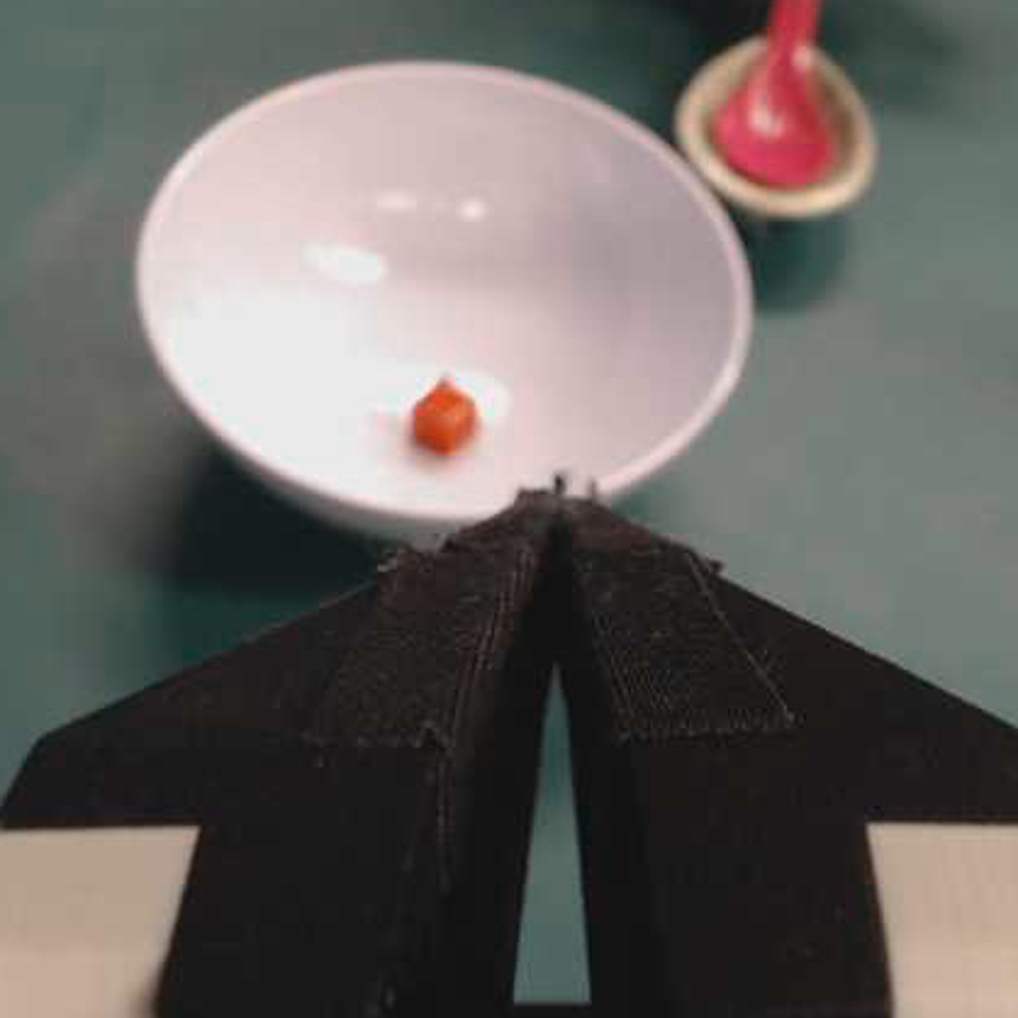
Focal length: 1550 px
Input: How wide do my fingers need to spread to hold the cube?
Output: 1.4 cm
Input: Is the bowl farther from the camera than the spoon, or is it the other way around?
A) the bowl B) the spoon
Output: B)
